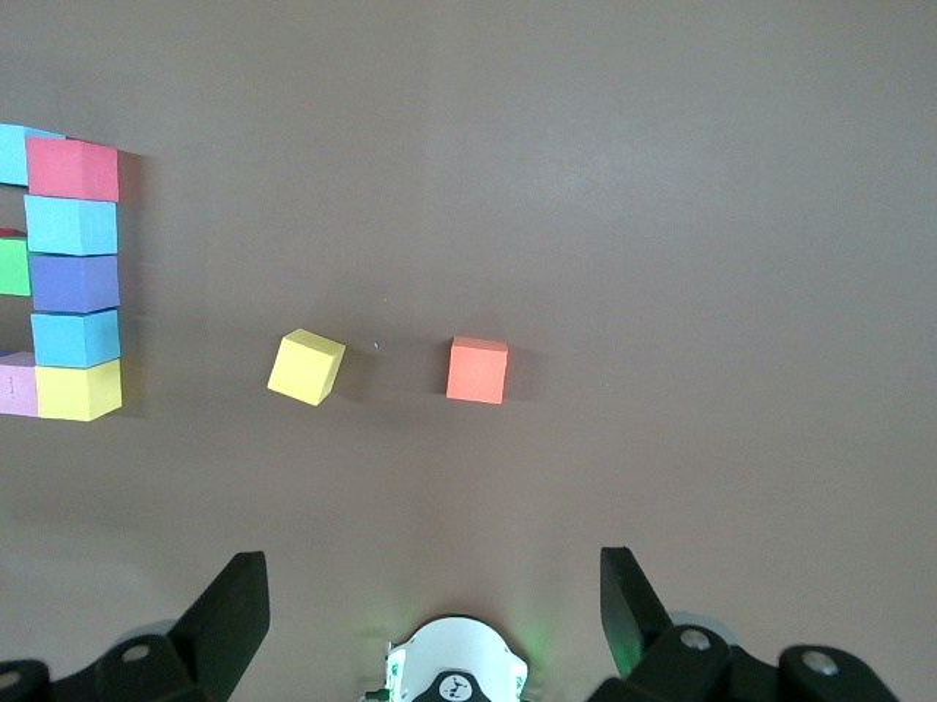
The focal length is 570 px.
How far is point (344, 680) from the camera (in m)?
0.786
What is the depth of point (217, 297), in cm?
67.7
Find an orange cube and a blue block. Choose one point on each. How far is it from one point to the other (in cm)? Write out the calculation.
Orange cube: at (476, 361), depth: about 62.5 cm
Blue block: at (63, 225), depth: about 60.4 cm
Gap across the image: about 46.8 cm
Depth gap = 62.5 - 60.4 = 2.1 cm
Total distance = sqrt(gap across the image^2 + depth gap^2) = sqrt(46.8^2 + 2.1^2) = 46.8 cm
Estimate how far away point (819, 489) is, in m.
0.703
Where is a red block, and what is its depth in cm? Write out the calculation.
Location: (76, 168)
Edges: (71, 196), (73, 140)
Span in the image = sqrt((73 - 71)^2 + (196 - 140)^2) = 56 px
Physical span: about 5.7 cm
Depth = focal length * physical span / span in the image = 570 * 5.7 / 56 = 58.0 cm
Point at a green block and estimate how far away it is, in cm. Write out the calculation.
Location: (15, 256)
Edges: (16, 237), (16, 294)
Span in the image = 294 - 237 = 57 px
Physical span: about 6.4 cm
Depth = focal length * physical span / span in the image = 570 * 6.4 / 57 = 64.0 cm
